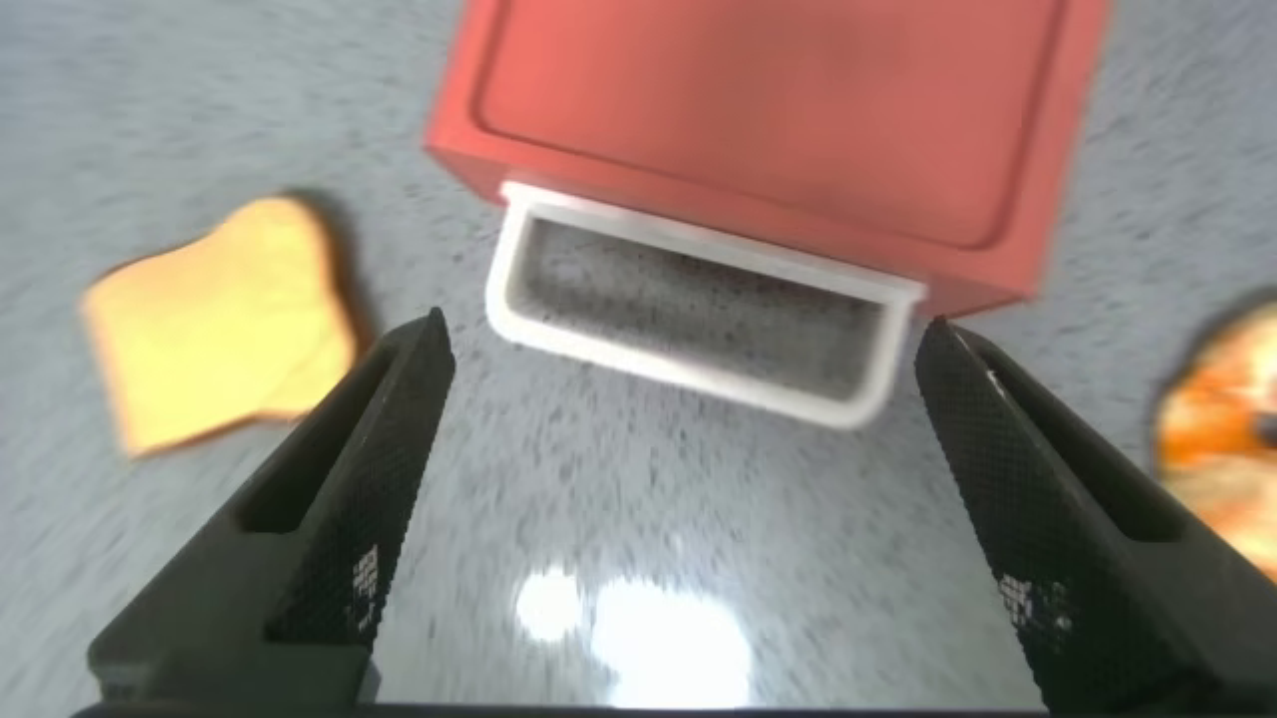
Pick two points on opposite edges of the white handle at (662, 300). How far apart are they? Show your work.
Physical size: about 14.9 cm
Opposite edges: (494, 258), (897, 360)
Apparent size = sqrt((897 - 494)^2 + (360 - 258)^2) = 416 px
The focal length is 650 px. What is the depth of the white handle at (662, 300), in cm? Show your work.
Distance = focal length * physical size / apparent size = 650 * 14.9 / 416 = 23.3 cm
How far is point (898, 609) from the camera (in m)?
0.264
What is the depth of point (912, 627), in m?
0.263
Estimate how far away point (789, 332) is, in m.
0.272
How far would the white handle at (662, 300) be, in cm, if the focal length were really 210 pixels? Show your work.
Distance = focal length * physical size / apparent size = 210 * 14.9 / 416 = 7.5 cm
